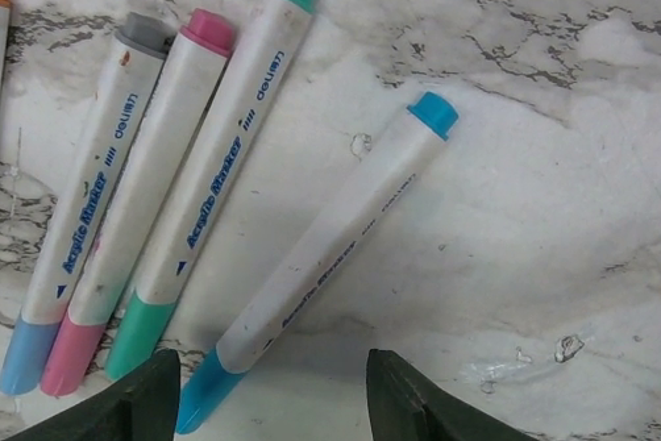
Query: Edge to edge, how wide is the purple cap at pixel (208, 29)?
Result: 11 mm
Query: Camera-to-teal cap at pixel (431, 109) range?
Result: 123 mm
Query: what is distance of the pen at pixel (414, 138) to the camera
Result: 126 mm
